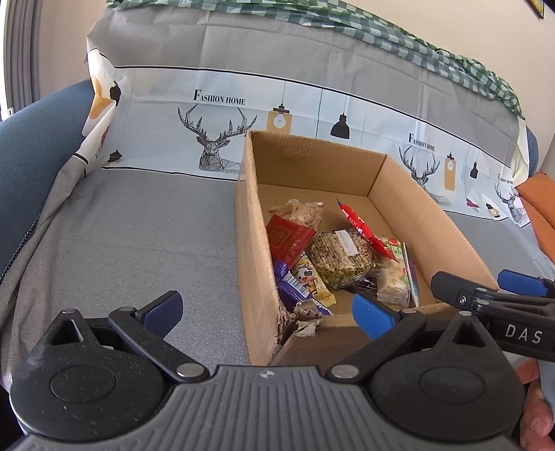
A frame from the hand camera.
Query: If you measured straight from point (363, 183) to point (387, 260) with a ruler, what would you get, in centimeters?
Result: It comes to 22.1 centimeters.
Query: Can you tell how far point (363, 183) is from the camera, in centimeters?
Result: Estimated at 51.1 centimeters.
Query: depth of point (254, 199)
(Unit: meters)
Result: About 0.258 meters from the camera.
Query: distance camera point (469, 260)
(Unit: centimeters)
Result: It's roughly 28.1 centimeters from the lens.
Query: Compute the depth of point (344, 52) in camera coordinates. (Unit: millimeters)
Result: Around 574 millimeters.
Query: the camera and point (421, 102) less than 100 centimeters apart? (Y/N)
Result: Y
